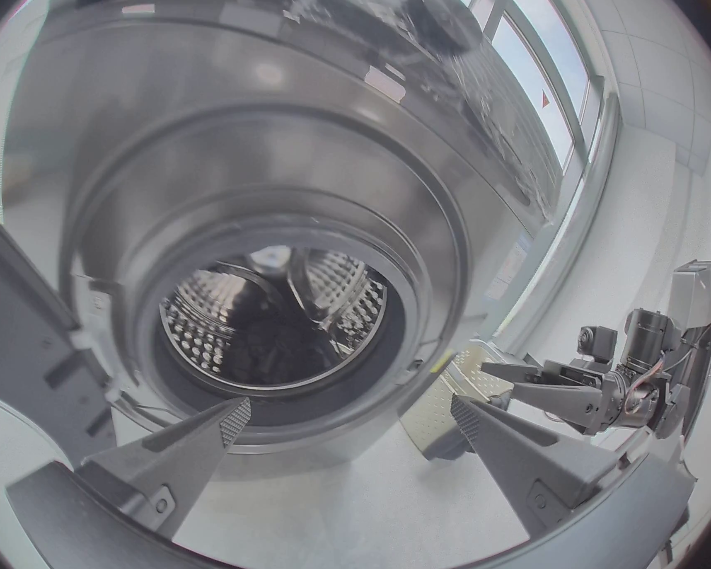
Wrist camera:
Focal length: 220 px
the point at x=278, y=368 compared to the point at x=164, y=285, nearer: point at x=164, y=285
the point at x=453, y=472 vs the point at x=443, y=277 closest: point at x=443, y=277
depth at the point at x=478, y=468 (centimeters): 62.6
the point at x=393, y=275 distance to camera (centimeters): 19.5
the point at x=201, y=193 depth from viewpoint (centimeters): 10.6
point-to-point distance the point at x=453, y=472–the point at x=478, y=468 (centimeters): 14.9
